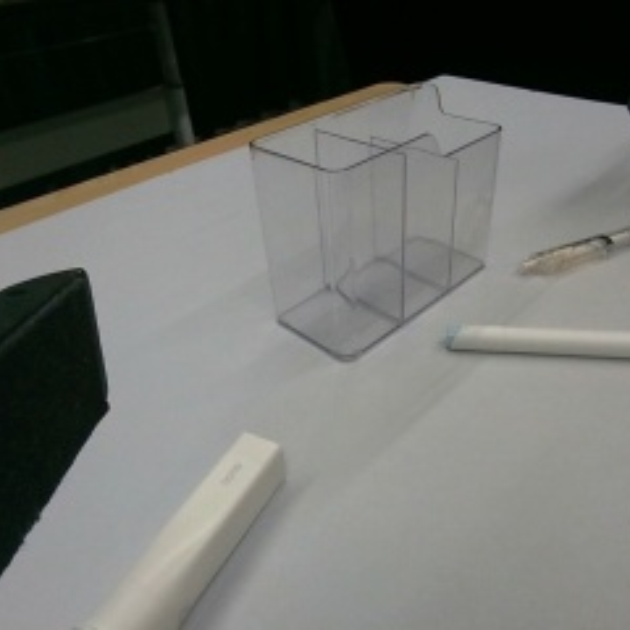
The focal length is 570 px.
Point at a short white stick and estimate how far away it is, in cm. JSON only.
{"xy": [187, 539], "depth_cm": 18.7}
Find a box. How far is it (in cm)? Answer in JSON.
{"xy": [379, 219], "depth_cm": 25.7}
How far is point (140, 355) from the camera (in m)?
0.303
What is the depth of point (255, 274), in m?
0.365
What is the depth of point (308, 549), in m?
0.206
